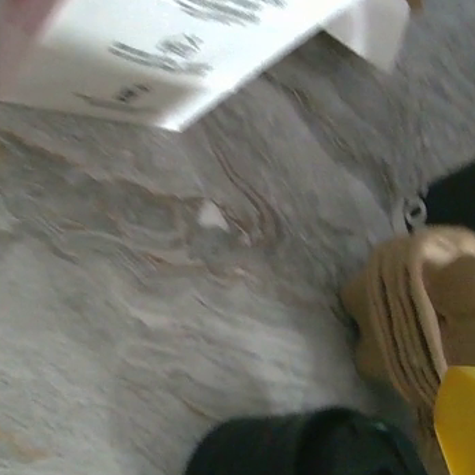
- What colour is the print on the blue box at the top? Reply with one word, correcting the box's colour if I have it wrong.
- White
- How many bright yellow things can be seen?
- There is one bright yellow thing in view.
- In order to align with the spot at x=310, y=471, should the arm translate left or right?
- right
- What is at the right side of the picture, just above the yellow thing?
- It is a tan, ridged object that looks like a woven or fabric container.
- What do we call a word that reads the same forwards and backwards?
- A word that reads the same in both directions is called a palindrome.
